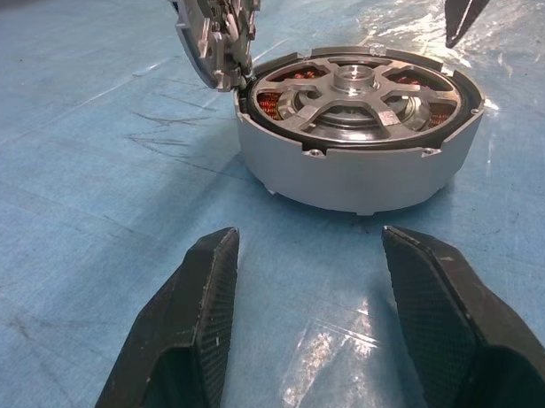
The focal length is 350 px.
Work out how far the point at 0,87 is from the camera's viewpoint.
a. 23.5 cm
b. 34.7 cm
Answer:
a. 23.5 cm
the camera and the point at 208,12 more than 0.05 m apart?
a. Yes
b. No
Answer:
a. Yes
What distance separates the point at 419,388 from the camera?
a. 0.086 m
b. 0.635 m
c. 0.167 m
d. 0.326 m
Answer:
a. 0.086 m
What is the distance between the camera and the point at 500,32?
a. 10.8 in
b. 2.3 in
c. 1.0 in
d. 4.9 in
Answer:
a. 10.8 in
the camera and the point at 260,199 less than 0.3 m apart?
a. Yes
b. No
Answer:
a. Yes
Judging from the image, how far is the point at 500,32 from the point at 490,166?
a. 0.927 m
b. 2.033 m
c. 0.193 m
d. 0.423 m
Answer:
c. 0.193 m
